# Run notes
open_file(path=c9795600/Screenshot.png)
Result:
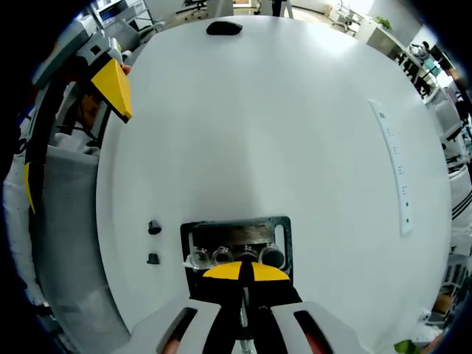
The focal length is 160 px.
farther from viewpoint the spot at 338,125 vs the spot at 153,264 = The spot at 338,125.
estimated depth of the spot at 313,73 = 23 centimetres.
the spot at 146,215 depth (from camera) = 19 centimetres.
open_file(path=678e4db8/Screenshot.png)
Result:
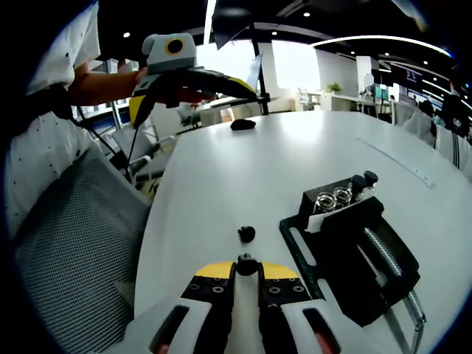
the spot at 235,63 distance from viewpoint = 323 centimetres.
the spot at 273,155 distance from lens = 34 centimetres.
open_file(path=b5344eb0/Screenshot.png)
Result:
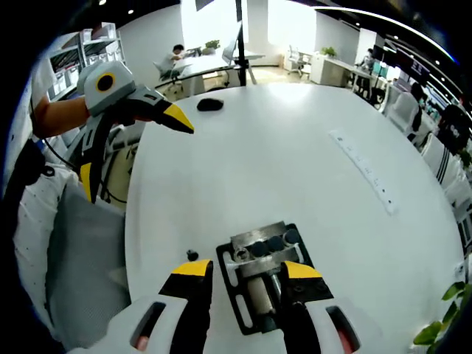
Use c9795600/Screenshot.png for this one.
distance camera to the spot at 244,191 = 19 centimetres.
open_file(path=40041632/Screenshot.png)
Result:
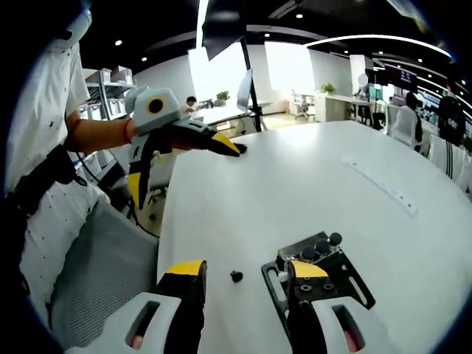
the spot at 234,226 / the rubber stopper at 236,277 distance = 11 centimetres.
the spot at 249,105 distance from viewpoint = 88 centimetres.
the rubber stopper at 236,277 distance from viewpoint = 21 centimetres.
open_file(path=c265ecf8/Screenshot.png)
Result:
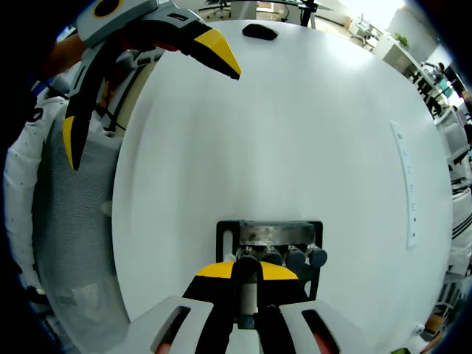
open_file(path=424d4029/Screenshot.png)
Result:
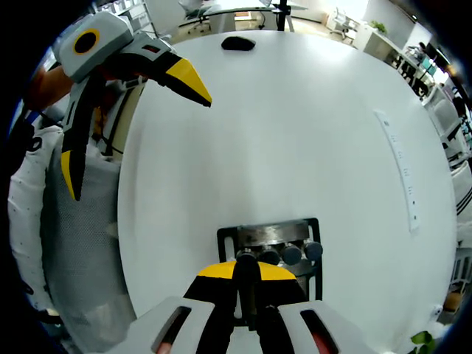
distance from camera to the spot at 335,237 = 19 centimetres.
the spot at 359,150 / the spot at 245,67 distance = 30 centimetres.
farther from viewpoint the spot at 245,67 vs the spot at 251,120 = The spot at 245,67.
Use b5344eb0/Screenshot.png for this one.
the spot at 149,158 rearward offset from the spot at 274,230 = 16 centimetres.
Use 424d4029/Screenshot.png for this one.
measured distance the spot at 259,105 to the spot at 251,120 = 4 centimetres.
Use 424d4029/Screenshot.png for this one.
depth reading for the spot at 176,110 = 26 centimetres.
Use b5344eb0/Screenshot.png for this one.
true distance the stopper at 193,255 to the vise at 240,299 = 10 centimetres.
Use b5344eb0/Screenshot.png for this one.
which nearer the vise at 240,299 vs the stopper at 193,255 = The vise.
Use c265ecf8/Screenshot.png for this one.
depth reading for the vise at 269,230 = 15 centimetres.
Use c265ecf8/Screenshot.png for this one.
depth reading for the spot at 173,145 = 21 centimetres.
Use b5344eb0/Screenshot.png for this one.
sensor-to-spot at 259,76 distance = 292 centimetres.
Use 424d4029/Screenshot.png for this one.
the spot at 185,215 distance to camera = 21 centimetres.
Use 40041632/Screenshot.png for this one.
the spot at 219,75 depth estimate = 337 centimetres.
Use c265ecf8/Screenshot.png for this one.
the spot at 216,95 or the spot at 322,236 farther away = The spot at 216,95.
